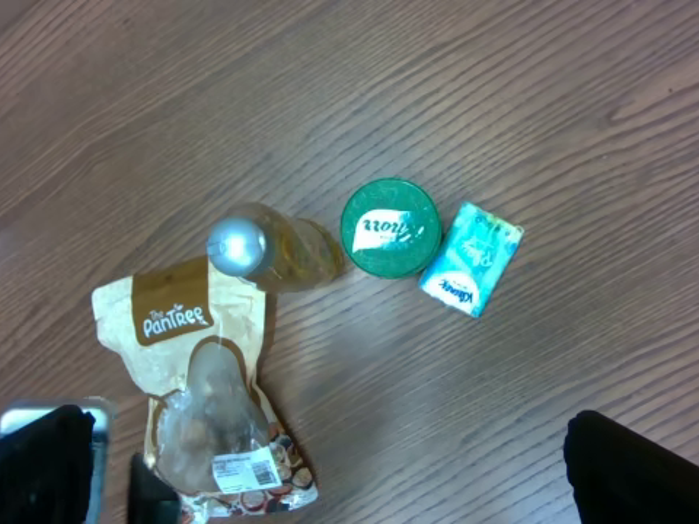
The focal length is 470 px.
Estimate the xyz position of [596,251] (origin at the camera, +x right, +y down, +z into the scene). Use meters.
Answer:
(0.189, -0.008, 0.363)

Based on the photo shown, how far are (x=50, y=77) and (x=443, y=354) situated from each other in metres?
0.445

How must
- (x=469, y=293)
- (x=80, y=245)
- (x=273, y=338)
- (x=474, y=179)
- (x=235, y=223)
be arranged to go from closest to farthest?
(x=235, y=223), (x=469, y=293), (x=474, y=179), (x=273, y=338), (x=80, y=245)

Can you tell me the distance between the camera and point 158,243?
0.423m

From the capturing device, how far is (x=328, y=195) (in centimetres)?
39.8

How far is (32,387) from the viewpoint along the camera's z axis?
0.443 metres

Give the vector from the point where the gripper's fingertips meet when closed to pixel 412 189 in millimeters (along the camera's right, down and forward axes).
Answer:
(42, -80, 205)

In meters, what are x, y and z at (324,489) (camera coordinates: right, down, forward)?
(-0.022, 0.192, 0.397)

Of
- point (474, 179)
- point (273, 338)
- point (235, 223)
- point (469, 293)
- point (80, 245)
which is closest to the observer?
point (235, 223)

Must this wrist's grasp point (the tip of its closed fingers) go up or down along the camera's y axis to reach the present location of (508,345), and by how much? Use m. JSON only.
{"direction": "down", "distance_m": 0.031}

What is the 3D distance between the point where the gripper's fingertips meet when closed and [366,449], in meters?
0.320

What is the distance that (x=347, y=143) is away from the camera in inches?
15.56

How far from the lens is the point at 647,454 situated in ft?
0.243

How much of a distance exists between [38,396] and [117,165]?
9.19 inches

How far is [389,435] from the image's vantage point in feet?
1.272

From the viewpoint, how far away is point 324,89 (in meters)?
0.399

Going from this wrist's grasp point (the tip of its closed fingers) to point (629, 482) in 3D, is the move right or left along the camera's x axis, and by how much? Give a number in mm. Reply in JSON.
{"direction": "right", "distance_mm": 47}

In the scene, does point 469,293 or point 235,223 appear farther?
point 469,293

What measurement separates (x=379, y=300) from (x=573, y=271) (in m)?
0.152

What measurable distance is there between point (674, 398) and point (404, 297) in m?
0.214

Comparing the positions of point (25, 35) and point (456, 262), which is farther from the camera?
point (25, 35)

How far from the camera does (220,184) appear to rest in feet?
1.357

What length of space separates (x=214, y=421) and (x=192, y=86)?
0.292 meters

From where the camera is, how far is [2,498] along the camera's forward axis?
0.069 m

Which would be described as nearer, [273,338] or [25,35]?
[273,338]

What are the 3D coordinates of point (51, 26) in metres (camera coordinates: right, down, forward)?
(-0.286, -0.226, 0.443)

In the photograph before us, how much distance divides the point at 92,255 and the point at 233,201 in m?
0.148
